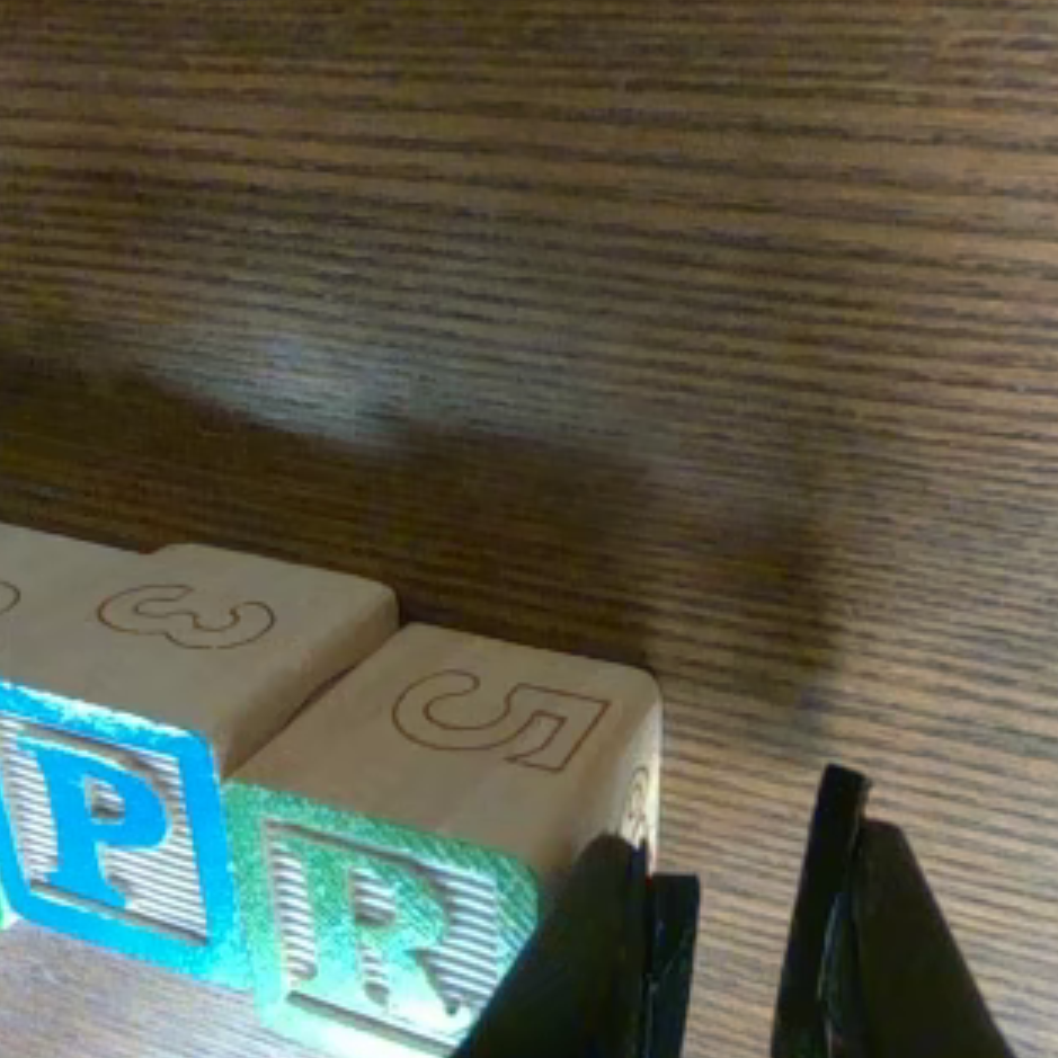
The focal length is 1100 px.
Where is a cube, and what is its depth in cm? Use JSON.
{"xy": [150, 687], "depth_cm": 9.9}
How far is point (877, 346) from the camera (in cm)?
9.4
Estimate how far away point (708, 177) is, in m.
0.093
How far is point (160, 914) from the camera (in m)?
0.103
